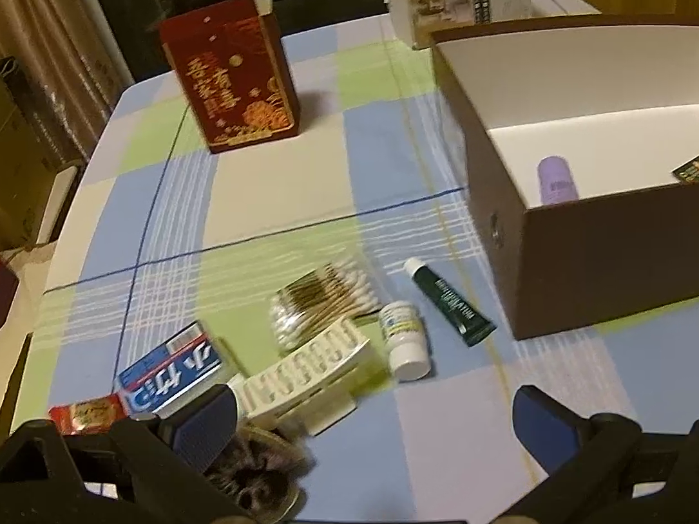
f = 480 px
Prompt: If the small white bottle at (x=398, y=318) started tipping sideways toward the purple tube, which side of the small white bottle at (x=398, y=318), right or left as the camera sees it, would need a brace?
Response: Right.

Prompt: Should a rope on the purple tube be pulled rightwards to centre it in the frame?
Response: No.

